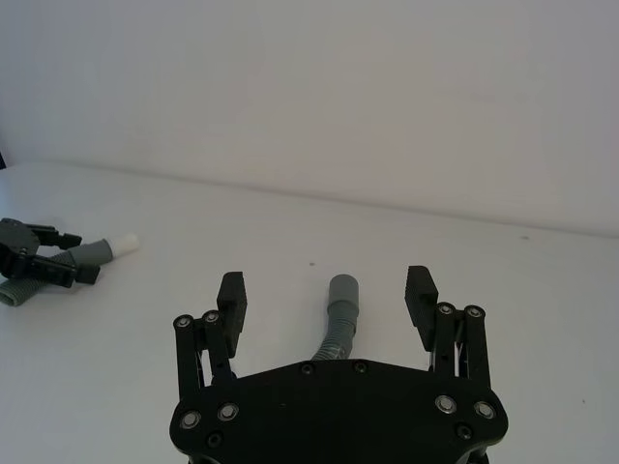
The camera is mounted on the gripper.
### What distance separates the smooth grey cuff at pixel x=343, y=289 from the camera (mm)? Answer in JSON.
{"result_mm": 325}

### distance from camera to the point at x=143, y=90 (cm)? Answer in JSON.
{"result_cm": 51.6}

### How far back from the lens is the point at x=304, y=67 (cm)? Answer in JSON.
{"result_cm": 42.6}

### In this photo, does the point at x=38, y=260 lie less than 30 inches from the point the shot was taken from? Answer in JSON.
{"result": true}

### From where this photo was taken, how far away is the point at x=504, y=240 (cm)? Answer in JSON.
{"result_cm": 40.4}

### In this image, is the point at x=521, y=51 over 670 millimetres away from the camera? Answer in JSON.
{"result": false}

